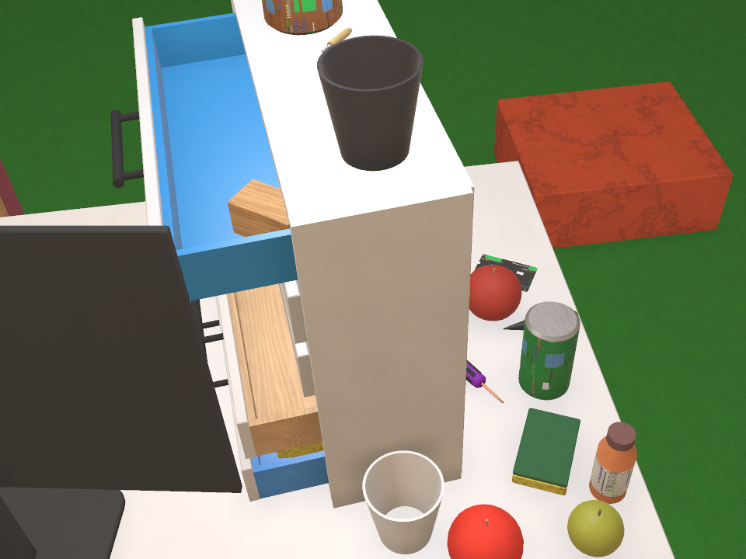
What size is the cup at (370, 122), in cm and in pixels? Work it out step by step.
Actual size ≈ 11.6 cm
Opposite edges: (370, 36), (370, 170)
Size in the image = 170 - 36 = 134 px
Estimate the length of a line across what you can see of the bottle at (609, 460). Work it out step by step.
Actual size ≈ 4.1 cm
Opposite edges: (595, 457), (633, 467)
Size in the image = √((633 - 595)² + (467 - 457)²) = 39 px
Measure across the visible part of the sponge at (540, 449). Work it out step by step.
Actual size ≈ 6.3 cm
Opposite edges: (519, 445), (572, 457)
Size in the image = √((572 - 519)² + (457 - 445)²) = 54 px
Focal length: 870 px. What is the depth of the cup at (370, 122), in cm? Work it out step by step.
Distance = focal length × actual size / size in the image = 870 × 11.6 / 134 = 75.3 cm
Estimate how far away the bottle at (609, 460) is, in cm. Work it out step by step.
Distance = focal length × actual size / size in the image = 870 × 4.1 / 39 = 91.5 cm
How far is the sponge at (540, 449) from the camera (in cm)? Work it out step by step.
Distance = focal length × actual size / size in the image = 870 × 6.3 / 54 = 101.5 cm
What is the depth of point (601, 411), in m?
1.097
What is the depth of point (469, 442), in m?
1.073
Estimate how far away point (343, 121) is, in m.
0.724
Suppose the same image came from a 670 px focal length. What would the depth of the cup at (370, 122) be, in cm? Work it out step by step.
Distance = focal length × actual size / size in the image = 670 × 11.6 / 134 = 58.0 cm
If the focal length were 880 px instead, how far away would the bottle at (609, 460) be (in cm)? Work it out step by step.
Distance = focal length × actual size / size in the image = 880 × 4.1 / 39 = 92.5 cm
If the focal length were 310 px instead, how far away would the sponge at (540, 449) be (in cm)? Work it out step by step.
Distance = focal length × actual size / size in the image = 310 × 6.3 / 54 = 36.2 cm
